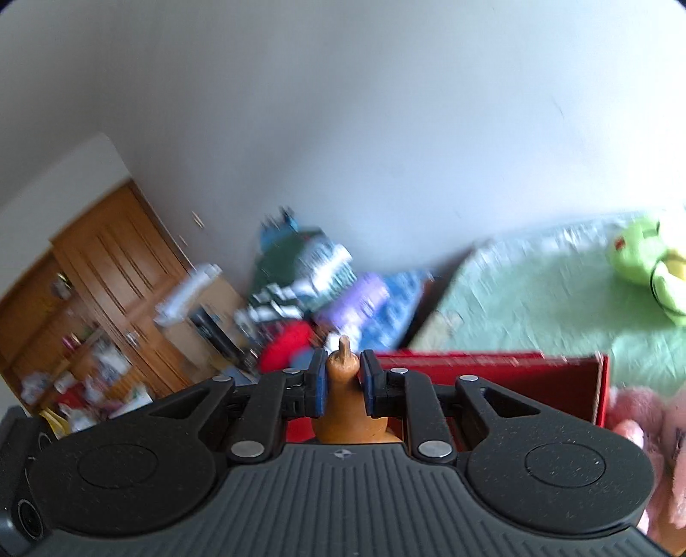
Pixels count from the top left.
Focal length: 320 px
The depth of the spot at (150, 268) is 225.6 cm.
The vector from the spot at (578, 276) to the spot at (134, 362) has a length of 271.9 cm.
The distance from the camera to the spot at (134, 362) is 208.2 cm.
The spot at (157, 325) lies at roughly 120.0 cm from the camera.
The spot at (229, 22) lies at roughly 64.2 cm from the camera.
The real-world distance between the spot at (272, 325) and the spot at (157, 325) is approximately 72.0 cm.
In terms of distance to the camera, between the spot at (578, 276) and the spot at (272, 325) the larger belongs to the spot at (272, 325).
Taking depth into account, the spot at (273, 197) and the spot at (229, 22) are 61.1 cm apart.
